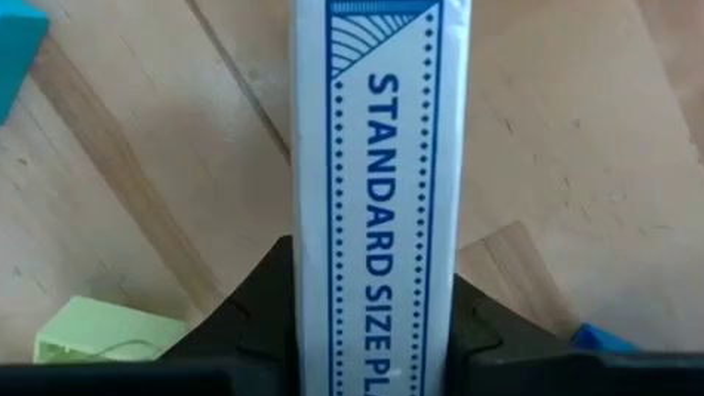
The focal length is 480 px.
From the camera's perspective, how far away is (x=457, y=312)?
7.2cm

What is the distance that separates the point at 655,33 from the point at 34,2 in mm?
146

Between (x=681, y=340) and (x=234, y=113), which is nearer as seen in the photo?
(x=234, y=113)

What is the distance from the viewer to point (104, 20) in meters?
0.109

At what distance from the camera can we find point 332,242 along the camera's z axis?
0.194 feet

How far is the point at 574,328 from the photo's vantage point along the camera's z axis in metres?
0.139

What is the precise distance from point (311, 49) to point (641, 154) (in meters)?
0.105

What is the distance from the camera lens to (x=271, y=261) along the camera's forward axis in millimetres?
91

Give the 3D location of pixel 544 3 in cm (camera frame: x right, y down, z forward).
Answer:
(4.4, -4.4, 11.3)

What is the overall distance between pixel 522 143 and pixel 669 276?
55mm

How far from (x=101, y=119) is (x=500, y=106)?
0.099 metres

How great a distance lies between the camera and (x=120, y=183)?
12.2 centimetres

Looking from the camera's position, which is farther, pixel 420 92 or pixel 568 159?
pixel 568 159

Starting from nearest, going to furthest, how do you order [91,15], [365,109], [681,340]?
1. [365,109]
2. [91,15]
3. [681,340]

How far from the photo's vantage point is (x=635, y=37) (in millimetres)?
116

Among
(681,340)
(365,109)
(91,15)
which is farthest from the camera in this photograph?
(681,340)

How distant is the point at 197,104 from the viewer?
0.381ft

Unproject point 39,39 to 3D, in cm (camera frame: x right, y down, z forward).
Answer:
(-7.5, -3.8, 10.8)

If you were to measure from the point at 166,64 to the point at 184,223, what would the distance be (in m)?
0.041

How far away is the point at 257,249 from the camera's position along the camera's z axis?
5.06 inches

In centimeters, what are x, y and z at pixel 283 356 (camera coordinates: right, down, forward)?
(-0.9, 2.0, 6.1)

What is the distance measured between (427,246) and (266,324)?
0.081ft

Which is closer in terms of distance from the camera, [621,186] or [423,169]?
[423,169]
